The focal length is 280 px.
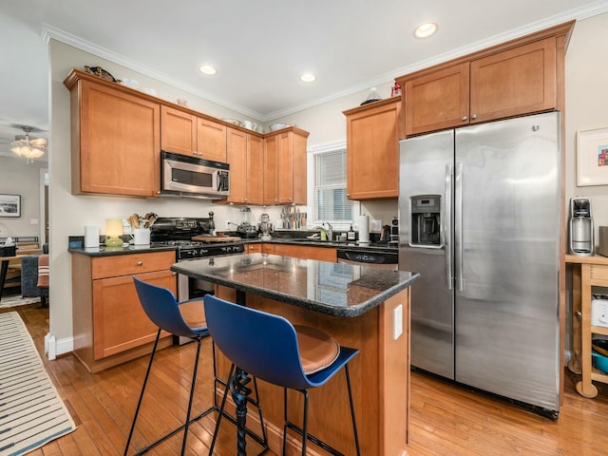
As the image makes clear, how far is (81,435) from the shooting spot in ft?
5.32

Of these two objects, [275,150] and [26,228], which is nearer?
[275,150]

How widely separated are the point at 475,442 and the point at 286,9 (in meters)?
3.23

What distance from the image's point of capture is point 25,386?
6.91 ft

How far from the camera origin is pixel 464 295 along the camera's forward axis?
203 cm

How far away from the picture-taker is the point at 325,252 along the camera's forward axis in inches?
118

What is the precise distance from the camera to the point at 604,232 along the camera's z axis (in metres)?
2.07

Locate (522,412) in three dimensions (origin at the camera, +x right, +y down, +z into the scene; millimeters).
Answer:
(1419, 1197, 1826)

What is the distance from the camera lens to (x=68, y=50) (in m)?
2.63

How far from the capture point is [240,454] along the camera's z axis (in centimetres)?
113

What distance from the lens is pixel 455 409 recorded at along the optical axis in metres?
1.85

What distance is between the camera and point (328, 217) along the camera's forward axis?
3969 millimetres

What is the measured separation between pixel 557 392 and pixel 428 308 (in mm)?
842

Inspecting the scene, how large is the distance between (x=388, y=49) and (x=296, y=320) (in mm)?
2782

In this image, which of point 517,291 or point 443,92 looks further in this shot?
point 443,92

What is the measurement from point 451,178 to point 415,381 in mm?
1580

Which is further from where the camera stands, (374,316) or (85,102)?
(85,102)

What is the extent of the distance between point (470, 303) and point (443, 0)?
2.28 meters

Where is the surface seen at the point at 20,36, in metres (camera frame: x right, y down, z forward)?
(-2.62, -1.77, 2.60)

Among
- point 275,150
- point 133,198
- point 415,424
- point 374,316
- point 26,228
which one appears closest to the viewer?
point 374,316

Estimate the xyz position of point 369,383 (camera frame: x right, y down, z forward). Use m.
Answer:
(0.27, 0.65, 1.18)

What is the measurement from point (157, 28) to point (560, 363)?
3968mm

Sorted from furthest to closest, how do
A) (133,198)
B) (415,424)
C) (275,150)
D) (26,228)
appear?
(26,228) > (275,150) > (133,198) > (415,424)
